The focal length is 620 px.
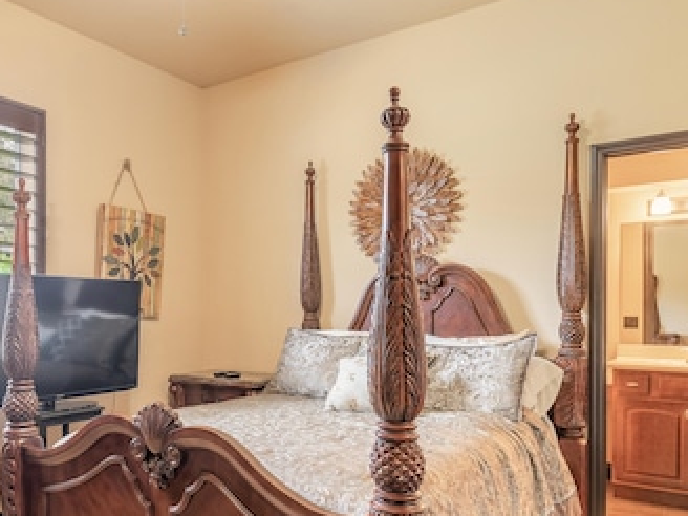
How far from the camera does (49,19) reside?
3.62 metres

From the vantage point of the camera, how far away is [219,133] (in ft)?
15.7

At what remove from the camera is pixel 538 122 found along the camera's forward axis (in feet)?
12.1

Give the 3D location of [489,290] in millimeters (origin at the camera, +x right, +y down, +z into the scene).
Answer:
(795, 198, 3672)

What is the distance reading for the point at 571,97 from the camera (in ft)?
11.9

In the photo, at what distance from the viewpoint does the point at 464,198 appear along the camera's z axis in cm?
384

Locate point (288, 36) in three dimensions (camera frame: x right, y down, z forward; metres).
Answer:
(-0.38, -1.38, 4.07)

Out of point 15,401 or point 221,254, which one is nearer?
point 15,401

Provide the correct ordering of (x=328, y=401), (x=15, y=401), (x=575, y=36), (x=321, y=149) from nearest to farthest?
(x=15, y=401) < (x=328, y=401) < (x=575, y=36) < (x=321, y=149)

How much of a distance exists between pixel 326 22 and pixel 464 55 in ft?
2.76

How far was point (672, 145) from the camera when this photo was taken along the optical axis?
3.40 metres

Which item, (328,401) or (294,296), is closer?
(328,401)

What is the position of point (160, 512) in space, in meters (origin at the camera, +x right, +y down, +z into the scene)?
(-0.59, 0.82, 1.87)

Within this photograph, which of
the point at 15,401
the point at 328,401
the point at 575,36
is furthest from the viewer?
the point at 575,36

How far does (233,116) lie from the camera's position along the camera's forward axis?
4721mm

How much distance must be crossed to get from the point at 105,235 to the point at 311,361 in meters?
1.55

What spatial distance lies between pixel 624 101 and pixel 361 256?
63.8 inches

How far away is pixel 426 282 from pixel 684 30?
173cm

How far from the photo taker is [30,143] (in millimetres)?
3468

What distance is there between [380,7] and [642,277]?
9.29ft

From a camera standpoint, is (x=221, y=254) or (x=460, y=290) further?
(x=221, y=254)

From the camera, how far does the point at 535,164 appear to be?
3688mm

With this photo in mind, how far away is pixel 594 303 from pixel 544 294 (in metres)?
0.25
